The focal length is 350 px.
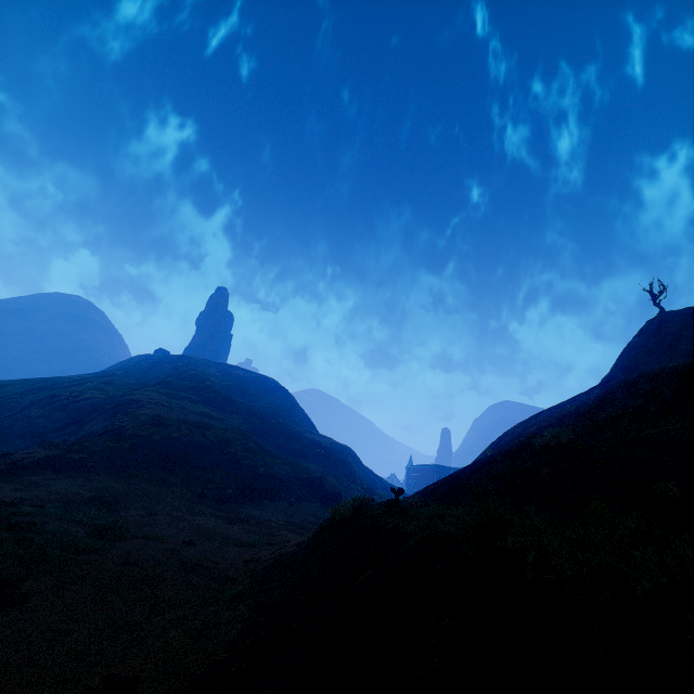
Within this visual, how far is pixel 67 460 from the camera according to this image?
2253cm

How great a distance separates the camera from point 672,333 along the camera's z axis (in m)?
27.5

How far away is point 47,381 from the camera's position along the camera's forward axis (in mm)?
60281

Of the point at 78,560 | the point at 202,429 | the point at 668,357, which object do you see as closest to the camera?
the point at 78,560

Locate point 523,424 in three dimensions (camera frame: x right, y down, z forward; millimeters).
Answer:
(14996, 6598, 29531)

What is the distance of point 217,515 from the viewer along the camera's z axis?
20.3 metres

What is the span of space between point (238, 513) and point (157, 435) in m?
11.5

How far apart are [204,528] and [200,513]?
4278 millimetres

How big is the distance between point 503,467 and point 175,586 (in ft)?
27.7

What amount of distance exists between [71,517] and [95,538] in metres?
3.84

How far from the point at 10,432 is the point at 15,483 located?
2811 cm

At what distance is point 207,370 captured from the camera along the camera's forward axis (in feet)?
242

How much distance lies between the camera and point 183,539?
13.3m

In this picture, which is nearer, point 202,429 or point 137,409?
point 202,429

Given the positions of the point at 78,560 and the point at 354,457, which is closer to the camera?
the point at 78,560

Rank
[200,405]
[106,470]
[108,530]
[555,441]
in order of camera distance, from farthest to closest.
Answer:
[200,405] > [106,470] > [108,530] > [555,441]

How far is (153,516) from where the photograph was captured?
16.8 meters

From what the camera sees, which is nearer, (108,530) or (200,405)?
(108,530)

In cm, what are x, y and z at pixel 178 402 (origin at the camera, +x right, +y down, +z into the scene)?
(-2314, 766, 4762)

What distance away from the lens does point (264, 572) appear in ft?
30.4

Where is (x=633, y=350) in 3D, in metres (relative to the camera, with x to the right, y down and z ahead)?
(25.06, 0.33, 30.31)

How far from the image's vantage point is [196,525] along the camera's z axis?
54.3ft

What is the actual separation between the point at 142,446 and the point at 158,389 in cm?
2779
